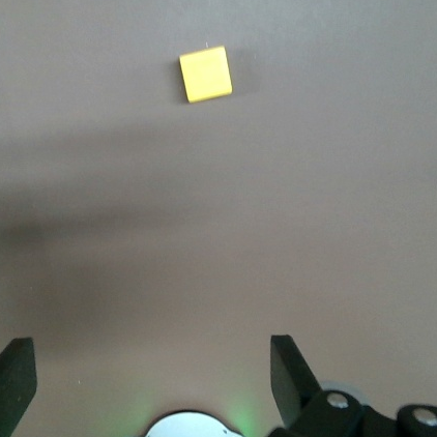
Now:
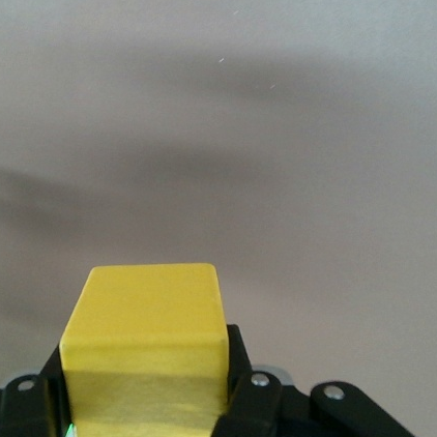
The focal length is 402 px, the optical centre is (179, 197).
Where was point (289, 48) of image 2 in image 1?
[263, 19]
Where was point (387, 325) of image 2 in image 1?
[398, 228]
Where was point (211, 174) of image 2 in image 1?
[222, 147]
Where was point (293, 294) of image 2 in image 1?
[317, 232]
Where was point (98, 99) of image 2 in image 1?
[100, 110]
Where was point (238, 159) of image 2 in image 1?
[242, 126]
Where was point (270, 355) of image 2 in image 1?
[312, 298]
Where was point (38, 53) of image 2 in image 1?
[28, 82]
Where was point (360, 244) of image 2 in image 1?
[359, 166]
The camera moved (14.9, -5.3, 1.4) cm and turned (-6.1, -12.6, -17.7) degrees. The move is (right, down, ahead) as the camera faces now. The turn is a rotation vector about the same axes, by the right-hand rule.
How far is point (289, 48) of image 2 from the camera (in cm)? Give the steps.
Same point in image 1: (263, 19)
Lens distortion: small
Without the rotation = (263, 19) rotated by (6.1, 12.6, 17.7) degrees = (435, 1)
Shift in x = 435 - 289 = 146 px
Pixels from centre = 435 - 179 = 256 px
Depth = (focal length * move right - pixels from centre * move ahead) / shift = (402 * 14.9 - 256 * 1.4) / 146 = (5989.8 - 358.4) / 146 = 5631.4 / 146 = 38.6 cm
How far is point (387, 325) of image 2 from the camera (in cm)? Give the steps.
Same point in image 1: (398, 228)
Lens distortion: small
Without the rotation = (398, 228) rotated by (6.1, 12.6, 17.7) degrees = (508, 277)
Shift in x = 508 - 387 = 121 px
Pixels from centre = 508 - 179 = 329 px
Depth = (focal length * move right - pixels from centre * move ahead) / shift = (402 * 14.9 - 329 * 1.4) / 121 = (5989.8 - 460.6) / 121 = 5529.2 / 121 = 45.7 cm
